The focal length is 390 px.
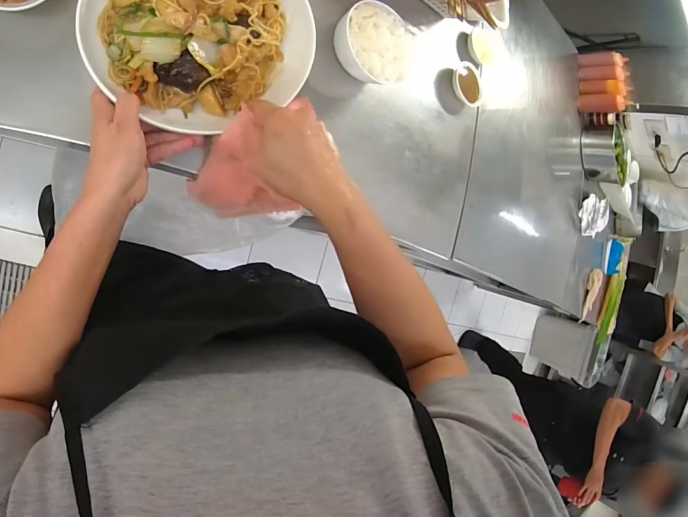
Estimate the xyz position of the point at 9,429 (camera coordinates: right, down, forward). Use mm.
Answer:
(-210, 115, 167)

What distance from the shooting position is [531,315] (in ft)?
8.64

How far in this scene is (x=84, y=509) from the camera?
0.11 meters

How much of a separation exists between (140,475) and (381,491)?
11.6cm

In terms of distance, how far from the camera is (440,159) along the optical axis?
56.5 cm

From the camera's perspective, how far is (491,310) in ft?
7.70

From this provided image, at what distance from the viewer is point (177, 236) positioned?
29.84 inches

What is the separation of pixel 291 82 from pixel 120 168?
191 mm

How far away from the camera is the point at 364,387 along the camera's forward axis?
0.23 m

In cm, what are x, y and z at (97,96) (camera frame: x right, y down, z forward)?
(-20.2, -14.5, 26.8)

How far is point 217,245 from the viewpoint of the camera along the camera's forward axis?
2.642 ft

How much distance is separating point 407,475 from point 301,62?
36.4cm

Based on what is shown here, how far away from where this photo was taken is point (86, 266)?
249mm

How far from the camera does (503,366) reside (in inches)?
78.41

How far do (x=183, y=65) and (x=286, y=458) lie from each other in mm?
306

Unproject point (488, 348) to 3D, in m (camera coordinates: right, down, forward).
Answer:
(0.833, 0.474, 2.052)
